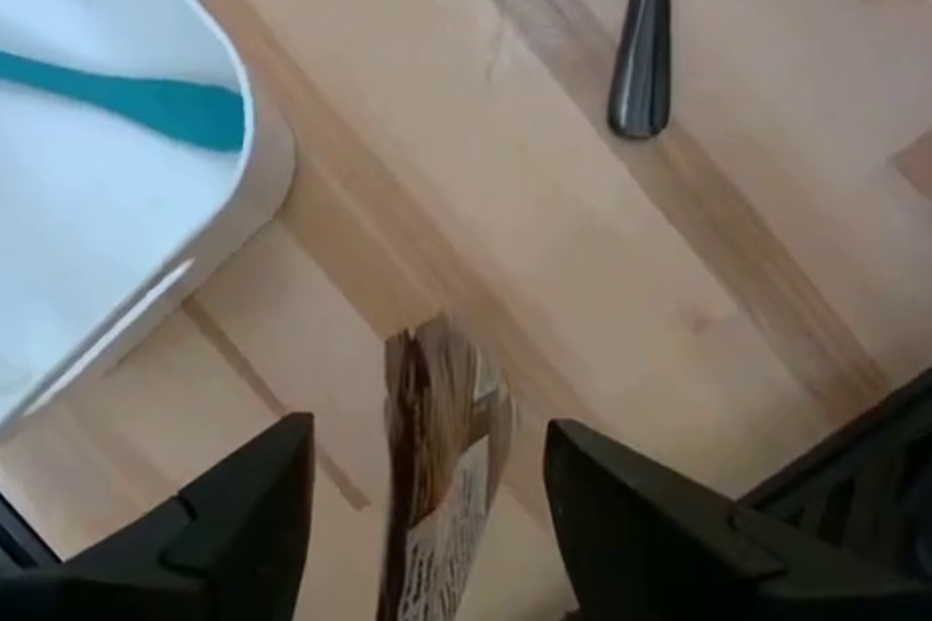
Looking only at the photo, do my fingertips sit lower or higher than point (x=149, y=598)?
In the photo, the fingertips appear higher than point (x=149, y=598).

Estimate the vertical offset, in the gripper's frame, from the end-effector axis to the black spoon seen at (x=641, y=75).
The gripper's vertical error to the black spoon seen at (x=641, y=75), expressed in its own frame, is 5.9 cm up.

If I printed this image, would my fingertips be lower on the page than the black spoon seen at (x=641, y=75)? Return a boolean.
True.

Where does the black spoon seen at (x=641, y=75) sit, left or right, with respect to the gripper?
In the photo, the black spoon seen at (x=641, y=75) is found to the right of the gripper.

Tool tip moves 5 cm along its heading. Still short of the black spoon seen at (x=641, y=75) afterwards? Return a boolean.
True

